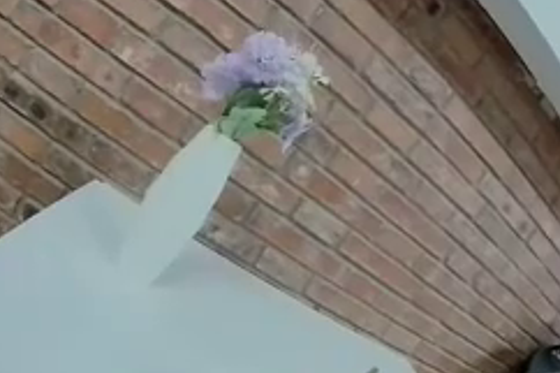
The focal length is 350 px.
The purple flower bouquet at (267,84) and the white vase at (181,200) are 164mm apart.
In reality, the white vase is 73mm wide.
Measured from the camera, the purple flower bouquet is 323mm away.
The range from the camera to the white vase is 379mm.
